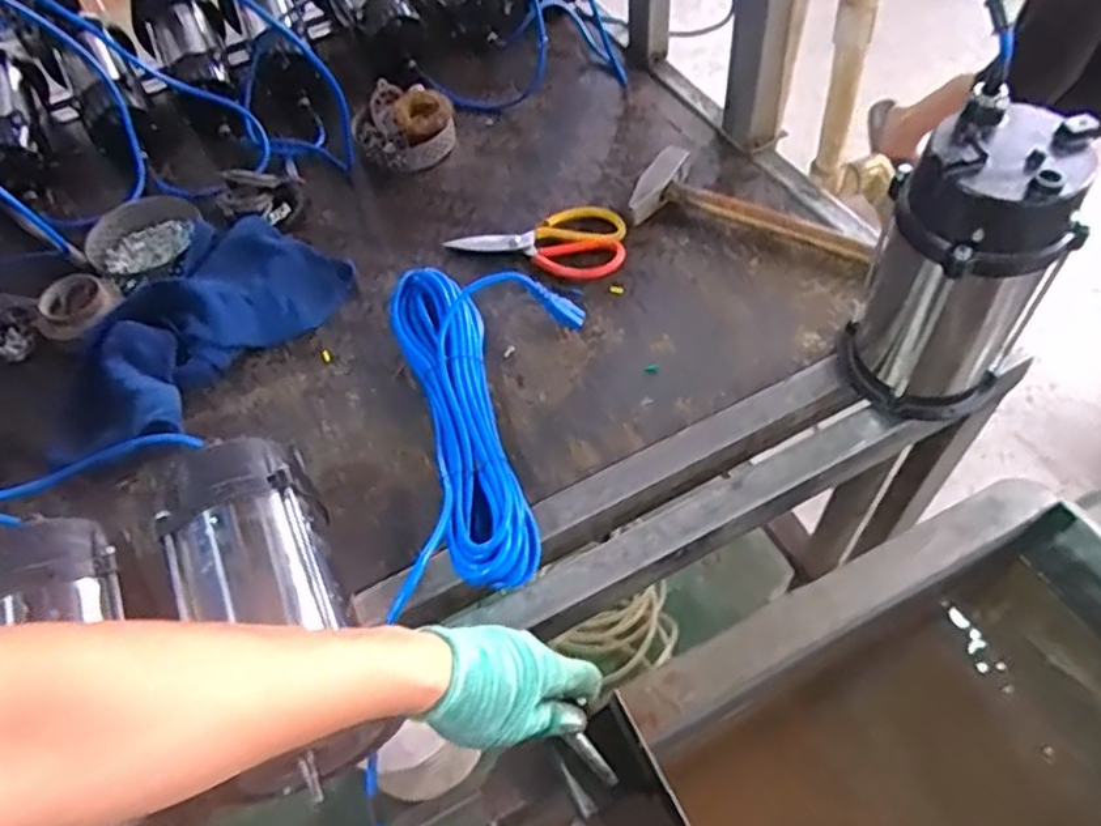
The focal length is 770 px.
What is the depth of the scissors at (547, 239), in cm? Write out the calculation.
Edge pixels: (444, 243), (623, 242)
Physical size across the view ≈ 20.9 cm
Size in pixels = sqrt((623 - 444)^2 + (243 - 242)^2) = 179 px
Depth = focal length * physical size / size in pixels = 770 * 20.9 / 179 = 89.9 cm
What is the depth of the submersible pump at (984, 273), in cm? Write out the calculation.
Edge pixels: (1087, 117), (892, 414)
Physical size across the view ≈ 29.5 cm
Size in pixels = sqrt((1087 - 892)^2 + (414 - 117)^2) = 355 px
Depth = focal length * physical size / size in pixels = 770 * 29.5 / 355 = 64.0 cm
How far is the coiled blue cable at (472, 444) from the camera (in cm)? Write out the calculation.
Edge pixels: (496, 273), (494, 590)
Physical size across the view ≈ 30.2 cm
Size in pixels = sqrt((496 - 494)^2 + (590 - 273)^2) = 317 px
Depth = focal length * physical size / size in pixels = 770 * 30.2 / 317 = 73.4 cm
